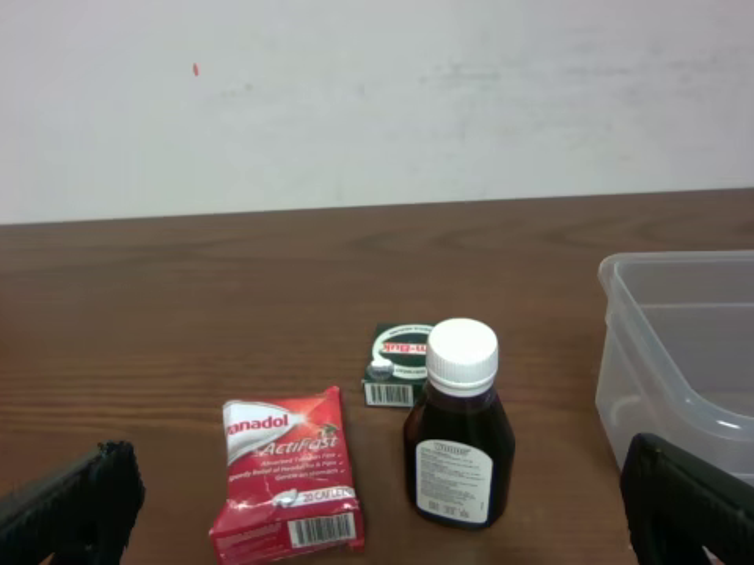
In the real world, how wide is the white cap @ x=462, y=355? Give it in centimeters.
2.9
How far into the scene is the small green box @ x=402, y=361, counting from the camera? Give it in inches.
13.0
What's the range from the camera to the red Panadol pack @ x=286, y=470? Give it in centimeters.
25.1
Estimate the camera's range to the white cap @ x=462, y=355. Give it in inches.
8.1
